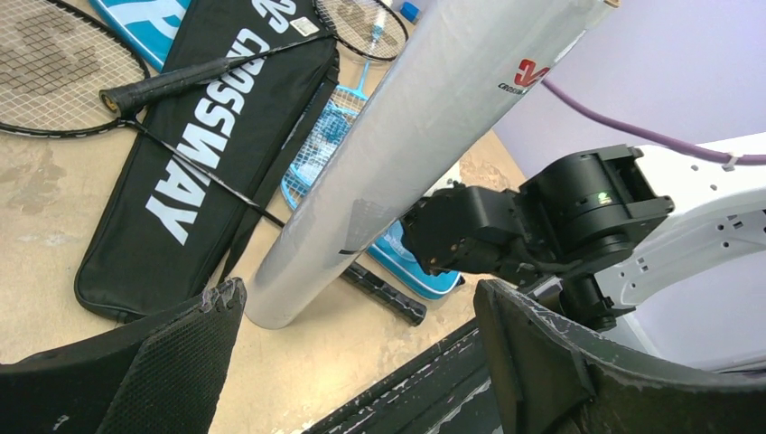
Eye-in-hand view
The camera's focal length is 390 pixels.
Someone directly behind the camera, looking where it looks, wants to face the black racket shaft at column 126, row 99. Should they turn left or right?
Answer: left
If you number the objects in this photo along a horizontal line so that the black racket shaft at column 126, row 99 gets a larger number than the white tube at column 455, row 81, do you start counting from the right or left?
Answer: right
